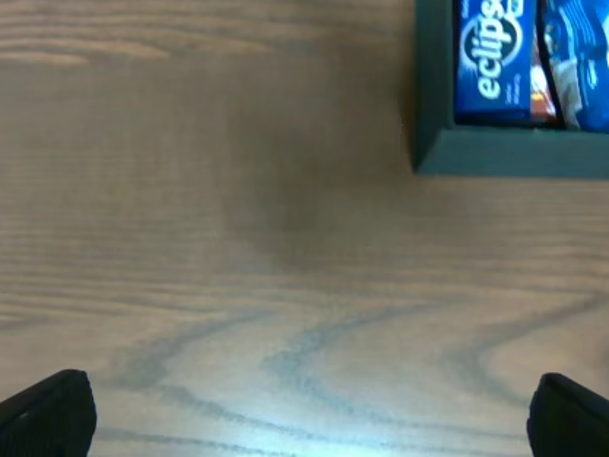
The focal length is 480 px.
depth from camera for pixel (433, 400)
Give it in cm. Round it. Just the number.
29
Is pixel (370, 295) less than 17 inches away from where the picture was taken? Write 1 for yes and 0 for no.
1
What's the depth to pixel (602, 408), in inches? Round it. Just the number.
3
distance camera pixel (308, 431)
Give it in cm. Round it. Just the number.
29
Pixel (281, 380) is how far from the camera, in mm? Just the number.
294
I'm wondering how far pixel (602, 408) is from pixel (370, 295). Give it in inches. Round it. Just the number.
9
